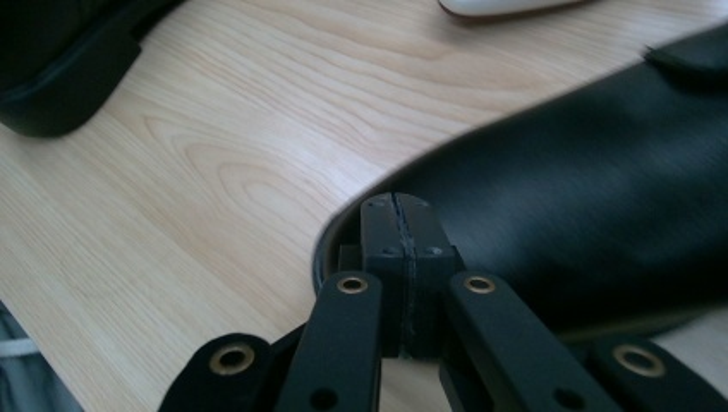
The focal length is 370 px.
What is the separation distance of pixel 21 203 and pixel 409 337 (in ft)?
0.894

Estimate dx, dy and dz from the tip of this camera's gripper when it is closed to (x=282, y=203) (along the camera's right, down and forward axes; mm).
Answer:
(-50, -10, 81)

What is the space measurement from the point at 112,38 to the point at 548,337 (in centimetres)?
30.3

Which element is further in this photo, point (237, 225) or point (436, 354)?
point (237, 225)

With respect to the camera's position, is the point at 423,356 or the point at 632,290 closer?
the point at 423,356

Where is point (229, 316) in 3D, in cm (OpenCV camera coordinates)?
(-6.2, 5.1, 17.4)

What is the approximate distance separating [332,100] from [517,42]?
0.108 metres

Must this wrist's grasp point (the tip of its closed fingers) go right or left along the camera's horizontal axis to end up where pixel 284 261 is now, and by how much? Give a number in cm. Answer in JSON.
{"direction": "left", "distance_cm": 4.7}

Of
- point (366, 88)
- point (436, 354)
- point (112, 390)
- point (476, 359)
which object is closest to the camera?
point (476, 359)

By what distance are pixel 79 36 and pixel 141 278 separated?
0.534 feet

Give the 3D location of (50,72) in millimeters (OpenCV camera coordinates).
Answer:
(-188, -81, 223)

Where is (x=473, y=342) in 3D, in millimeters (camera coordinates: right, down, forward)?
(19, 23, 63)

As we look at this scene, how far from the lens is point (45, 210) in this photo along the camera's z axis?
0.226 meters

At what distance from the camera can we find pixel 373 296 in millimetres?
70

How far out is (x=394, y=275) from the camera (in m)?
0.081

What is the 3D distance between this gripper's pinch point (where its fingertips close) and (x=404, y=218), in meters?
0.017

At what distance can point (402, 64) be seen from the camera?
0.705ft

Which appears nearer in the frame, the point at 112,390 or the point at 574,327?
the point at 574,327

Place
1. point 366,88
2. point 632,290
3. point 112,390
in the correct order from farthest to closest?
point 366,88, point 112,390, point 632,290

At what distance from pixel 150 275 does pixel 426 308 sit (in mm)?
166

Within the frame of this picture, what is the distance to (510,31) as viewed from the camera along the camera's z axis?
0.684 ft

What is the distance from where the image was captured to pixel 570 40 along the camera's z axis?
19.8cm

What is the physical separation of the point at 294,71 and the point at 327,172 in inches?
3.10

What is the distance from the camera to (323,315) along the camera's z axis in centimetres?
6.5

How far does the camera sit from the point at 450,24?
220 millimetres

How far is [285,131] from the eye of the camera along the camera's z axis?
212 mm

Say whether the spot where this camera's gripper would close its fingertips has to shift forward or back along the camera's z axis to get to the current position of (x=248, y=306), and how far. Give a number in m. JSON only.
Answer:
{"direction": "forward", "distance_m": 0.062}
